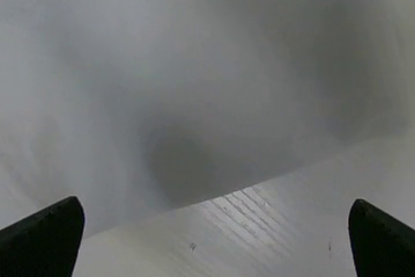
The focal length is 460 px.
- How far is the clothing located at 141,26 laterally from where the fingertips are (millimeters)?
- 29 millimeters to the left
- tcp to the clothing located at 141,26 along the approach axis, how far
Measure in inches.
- About 2.6 inches
